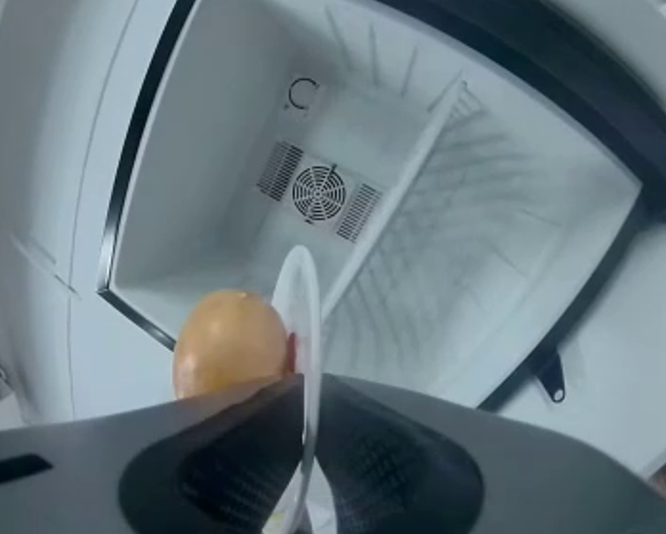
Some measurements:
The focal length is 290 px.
- point x=71, y=320 z-depth: 1.333 meters
- point x=282, y=217 depth: 0.451 meters
- range to point x=379, y=276: 0.459 meters
